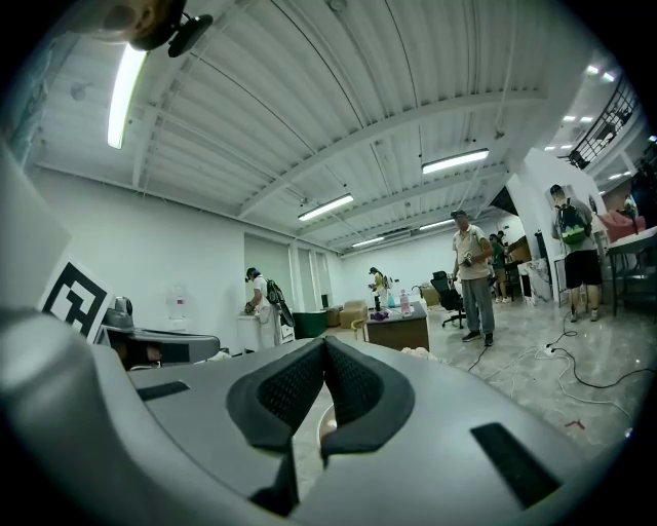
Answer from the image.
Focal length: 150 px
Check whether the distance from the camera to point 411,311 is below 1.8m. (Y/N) Y
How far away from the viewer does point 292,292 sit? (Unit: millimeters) Close to 4009mm.
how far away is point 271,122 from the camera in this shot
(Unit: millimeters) It's roughly 1325mm from the lens.
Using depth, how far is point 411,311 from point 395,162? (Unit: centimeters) About 228.8cm, straight-line.
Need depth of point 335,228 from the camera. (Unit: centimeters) Somewhere near 440.4cm.
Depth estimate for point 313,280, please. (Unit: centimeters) 482.2cm, roughly.
